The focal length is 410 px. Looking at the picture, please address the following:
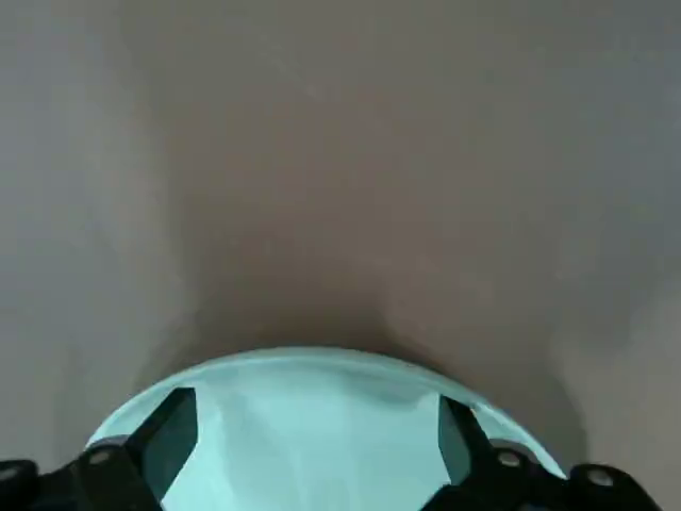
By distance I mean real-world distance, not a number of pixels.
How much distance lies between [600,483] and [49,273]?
0.175 m

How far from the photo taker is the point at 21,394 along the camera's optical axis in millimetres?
171

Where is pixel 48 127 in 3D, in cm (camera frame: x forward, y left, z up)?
(12.5, 9.0, 4.1)

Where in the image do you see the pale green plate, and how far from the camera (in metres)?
(314, 399), 0.151 metres

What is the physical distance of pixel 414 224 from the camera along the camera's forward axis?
0.129m

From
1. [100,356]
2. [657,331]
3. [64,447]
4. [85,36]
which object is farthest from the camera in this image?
[64,447]

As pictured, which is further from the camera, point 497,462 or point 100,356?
point 100,356

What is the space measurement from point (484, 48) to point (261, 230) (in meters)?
0.083

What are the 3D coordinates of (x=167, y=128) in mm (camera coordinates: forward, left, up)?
(122, 52, 39)

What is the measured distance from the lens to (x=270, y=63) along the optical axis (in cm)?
11.5

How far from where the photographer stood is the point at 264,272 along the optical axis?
14.0 cm

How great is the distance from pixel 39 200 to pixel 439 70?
0.132 metres

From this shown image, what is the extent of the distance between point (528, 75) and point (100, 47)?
11.9 centimetres

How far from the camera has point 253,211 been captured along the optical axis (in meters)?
0.131

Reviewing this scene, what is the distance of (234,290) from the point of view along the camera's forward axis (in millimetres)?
144

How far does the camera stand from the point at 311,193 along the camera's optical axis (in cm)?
12.7

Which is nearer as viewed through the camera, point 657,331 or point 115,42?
point 115,42

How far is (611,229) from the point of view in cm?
12.5
